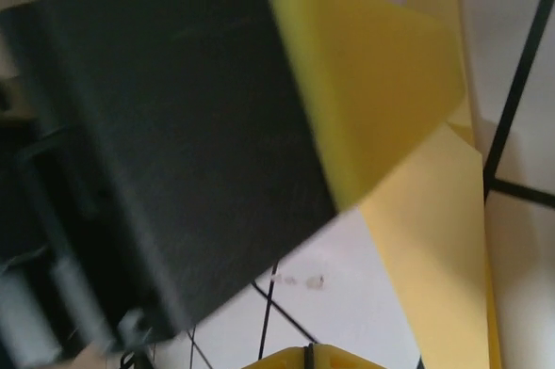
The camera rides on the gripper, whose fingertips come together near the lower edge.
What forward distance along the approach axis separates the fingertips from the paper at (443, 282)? 1.6 in.
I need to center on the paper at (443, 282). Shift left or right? Right.
